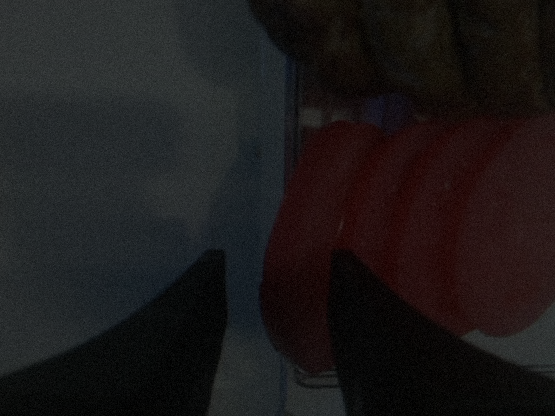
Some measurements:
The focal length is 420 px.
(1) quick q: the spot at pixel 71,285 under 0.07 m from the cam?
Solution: No
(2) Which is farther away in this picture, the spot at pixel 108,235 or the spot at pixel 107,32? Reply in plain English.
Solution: I'd go with the spot at pixel 108,235.
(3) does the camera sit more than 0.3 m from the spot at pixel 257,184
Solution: No
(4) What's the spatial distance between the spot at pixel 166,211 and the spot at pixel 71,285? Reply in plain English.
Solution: I get 0.053 m.
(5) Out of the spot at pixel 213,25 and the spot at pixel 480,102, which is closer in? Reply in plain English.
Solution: The spot at pixel 480,102 is closer to the camera.
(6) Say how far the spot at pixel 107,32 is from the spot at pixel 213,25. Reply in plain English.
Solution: Estimated: 0.036 m.
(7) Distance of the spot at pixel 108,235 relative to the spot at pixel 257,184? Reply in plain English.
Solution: Close to 0.063 m.
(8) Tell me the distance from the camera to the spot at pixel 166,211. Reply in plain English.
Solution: Looks like 0.168 m.
